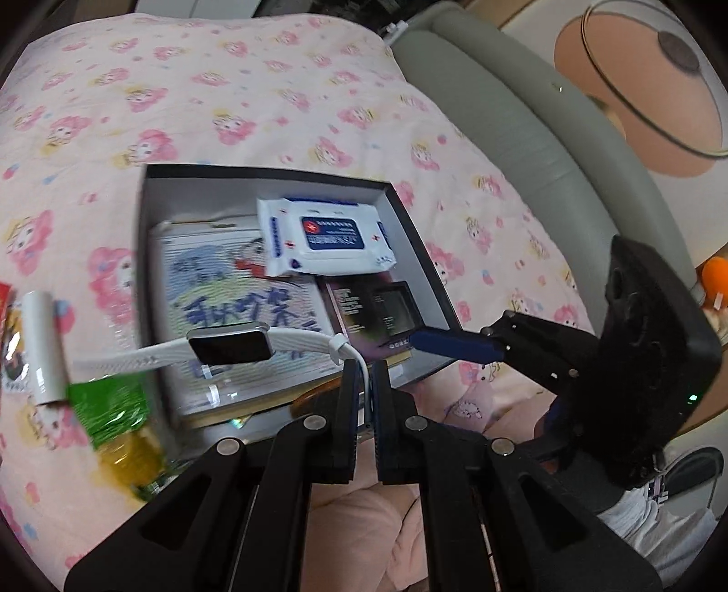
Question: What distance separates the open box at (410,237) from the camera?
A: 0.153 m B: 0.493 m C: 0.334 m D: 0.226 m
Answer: C: 0.334 m

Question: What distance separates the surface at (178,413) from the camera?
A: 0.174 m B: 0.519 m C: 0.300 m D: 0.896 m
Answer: A: 0.174 m

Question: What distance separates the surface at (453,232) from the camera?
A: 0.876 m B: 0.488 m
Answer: B: 0.488 m

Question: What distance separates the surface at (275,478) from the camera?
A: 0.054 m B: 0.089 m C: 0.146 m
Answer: A: 0.054 m

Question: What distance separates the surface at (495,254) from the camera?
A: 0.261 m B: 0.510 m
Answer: B: 0.510 m

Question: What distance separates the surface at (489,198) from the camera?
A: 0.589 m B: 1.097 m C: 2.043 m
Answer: A: 0.589 m

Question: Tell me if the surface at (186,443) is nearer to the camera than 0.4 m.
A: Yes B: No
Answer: A: Yes

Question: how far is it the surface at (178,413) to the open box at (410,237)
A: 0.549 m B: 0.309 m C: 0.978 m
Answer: B: 0.309 m

